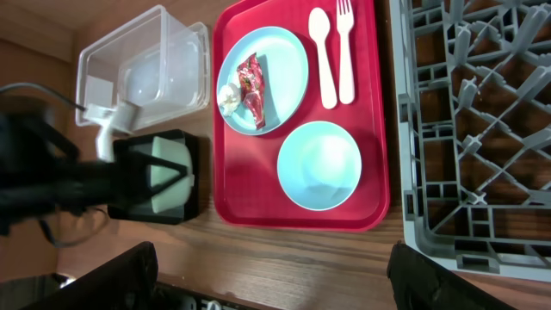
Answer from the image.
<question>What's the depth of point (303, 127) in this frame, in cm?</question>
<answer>38.6 cm</answer>
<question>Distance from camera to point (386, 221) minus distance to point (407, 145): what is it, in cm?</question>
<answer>9.7 cm</answer>
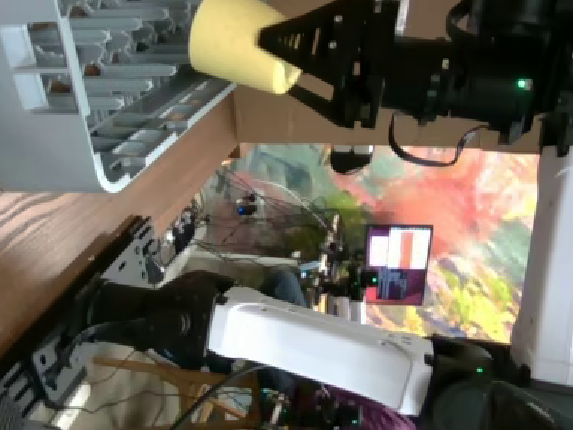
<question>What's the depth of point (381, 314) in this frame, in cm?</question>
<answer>278.3 cm</answer>
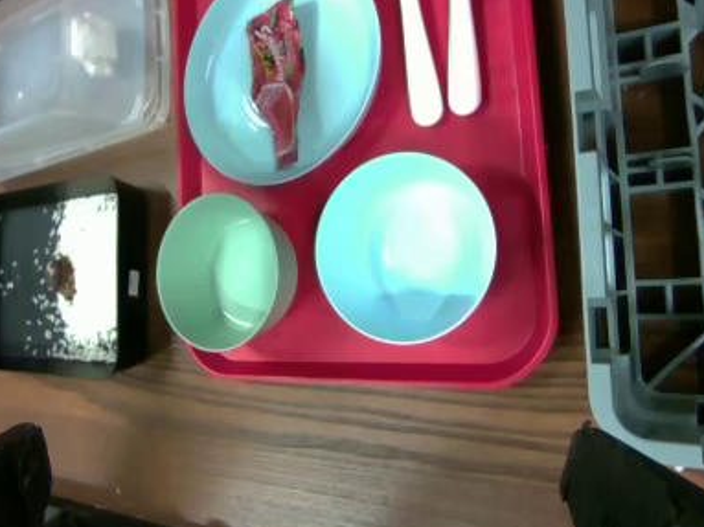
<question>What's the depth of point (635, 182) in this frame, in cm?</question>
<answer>35.1 cm</answer>
